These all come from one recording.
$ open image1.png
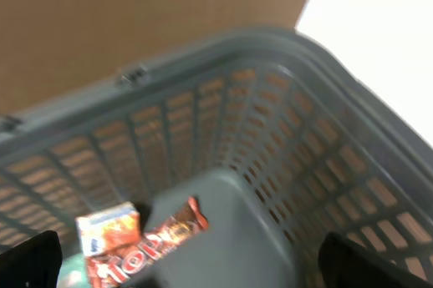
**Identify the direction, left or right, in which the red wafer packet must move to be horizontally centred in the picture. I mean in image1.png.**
right

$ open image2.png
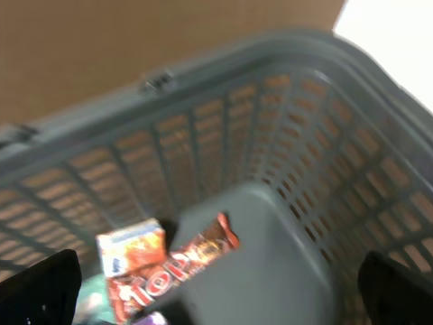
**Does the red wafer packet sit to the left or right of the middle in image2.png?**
left

